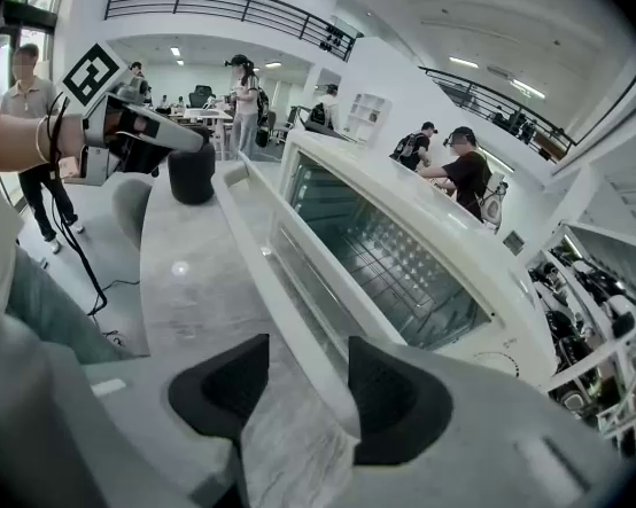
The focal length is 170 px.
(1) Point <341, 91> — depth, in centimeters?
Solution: 341.1
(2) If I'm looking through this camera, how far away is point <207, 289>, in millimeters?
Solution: 290
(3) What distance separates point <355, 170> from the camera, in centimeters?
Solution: 16.8
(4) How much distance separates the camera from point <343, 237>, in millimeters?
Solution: 490
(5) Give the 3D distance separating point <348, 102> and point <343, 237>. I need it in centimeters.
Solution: 477.0
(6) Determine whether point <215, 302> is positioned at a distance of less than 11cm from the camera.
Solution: no
